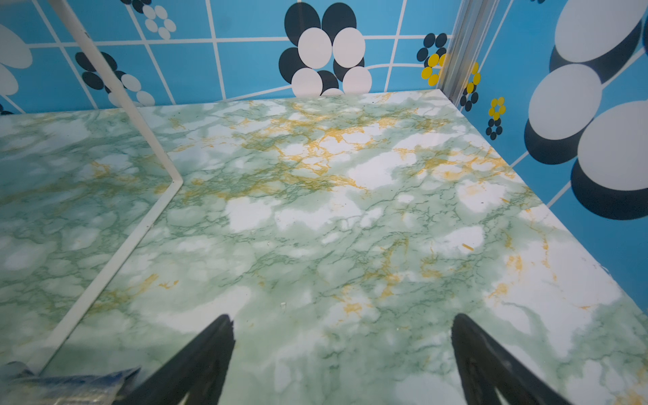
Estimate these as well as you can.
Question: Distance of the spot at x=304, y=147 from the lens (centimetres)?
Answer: 29.6

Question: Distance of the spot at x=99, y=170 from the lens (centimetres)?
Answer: 26.1

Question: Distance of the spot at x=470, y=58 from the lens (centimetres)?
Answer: 39.2

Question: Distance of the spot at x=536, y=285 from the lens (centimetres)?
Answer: 18.7

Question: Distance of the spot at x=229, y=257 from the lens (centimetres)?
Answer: 19.6

